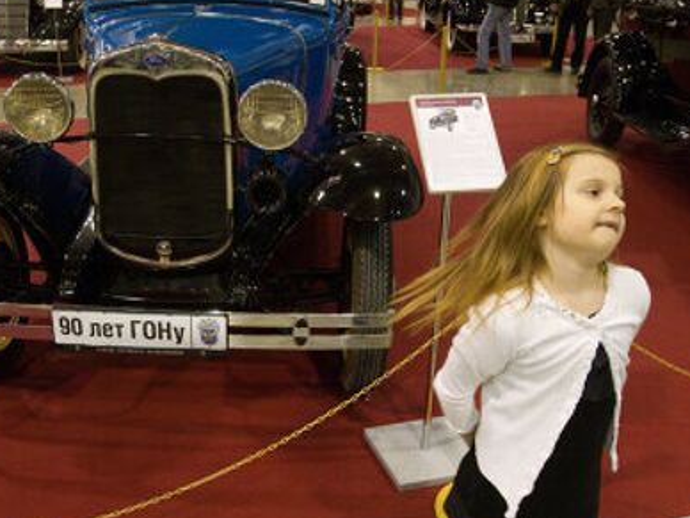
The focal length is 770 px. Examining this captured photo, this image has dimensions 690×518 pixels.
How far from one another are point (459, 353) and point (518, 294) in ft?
0.52

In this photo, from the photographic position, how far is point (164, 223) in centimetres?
268

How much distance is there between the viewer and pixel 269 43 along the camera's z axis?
3.06 metres

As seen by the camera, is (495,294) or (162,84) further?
(162,84)

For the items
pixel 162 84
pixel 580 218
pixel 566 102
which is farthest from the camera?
pixel 566 102

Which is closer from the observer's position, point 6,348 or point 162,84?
point 162,84

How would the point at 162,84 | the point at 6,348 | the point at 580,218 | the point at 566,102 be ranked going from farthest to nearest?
1. the point at 566,102
2. the point at 6,348
3. the point at 162,84
4. the point at 580,218

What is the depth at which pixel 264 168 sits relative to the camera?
277 centimetres

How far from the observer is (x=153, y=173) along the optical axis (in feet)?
8.61

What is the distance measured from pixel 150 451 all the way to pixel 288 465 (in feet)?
1.59

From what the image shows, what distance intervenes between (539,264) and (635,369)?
2010mm

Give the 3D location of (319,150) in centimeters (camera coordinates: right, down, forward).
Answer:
(-12, -49, 347)

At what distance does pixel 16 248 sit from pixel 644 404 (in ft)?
8.36

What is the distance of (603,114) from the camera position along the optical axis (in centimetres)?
647

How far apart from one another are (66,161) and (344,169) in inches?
50.6

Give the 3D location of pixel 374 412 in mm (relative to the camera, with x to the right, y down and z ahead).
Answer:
(109, 570, 2904)

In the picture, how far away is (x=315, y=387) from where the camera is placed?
305 cm

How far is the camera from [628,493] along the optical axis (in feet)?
8.15

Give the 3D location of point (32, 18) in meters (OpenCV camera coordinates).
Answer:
(-3.69, -2.84, 9.05)

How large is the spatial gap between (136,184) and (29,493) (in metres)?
1.05

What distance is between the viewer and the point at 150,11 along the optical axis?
10.9 feet

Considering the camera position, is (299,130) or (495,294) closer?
(495,294)

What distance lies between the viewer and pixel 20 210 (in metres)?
2.80
